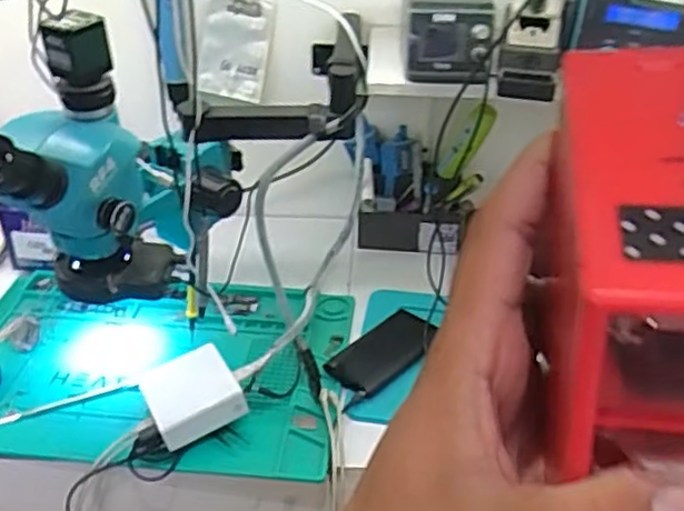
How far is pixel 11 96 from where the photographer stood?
932 mm

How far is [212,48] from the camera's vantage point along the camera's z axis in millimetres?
943

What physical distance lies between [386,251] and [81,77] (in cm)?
49.1

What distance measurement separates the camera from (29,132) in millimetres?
698

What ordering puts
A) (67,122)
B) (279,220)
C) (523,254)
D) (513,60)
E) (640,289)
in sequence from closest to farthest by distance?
(640,289)
(523,254)
(67,122)
(513,60)
(279,220)

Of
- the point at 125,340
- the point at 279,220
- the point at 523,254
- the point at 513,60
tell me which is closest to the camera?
the point at 523,254

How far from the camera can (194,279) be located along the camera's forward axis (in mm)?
783

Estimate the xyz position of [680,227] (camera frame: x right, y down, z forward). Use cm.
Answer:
(5.9, -0.5, 12.8)

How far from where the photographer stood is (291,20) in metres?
0.884

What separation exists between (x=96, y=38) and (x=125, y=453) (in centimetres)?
38.1

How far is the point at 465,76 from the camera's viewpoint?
747 millimetres

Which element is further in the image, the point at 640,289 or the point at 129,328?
the point at 129,328

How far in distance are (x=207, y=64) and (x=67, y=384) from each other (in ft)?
1.385

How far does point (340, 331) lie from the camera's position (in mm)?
891

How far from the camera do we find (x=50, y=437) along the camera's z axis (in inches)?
29.45

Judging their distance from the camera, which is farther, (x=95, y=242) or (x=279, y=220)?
(x=279, y=220)

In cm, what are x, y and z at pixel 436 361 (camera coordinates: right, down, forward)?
(2.6, 2.9, 20.4)

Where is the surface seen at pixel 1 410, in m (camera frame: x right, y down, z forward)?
(-0.353, 0.161, 0.764)

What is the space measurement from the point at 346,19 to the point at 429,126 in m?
0.188

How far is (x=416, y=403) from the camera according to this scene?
0.201 metres

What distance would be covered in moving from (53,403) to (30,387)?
41 mm

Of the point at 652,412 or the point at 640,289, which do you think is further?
the point at 652,412

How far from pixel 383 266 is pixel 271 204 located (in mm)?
193
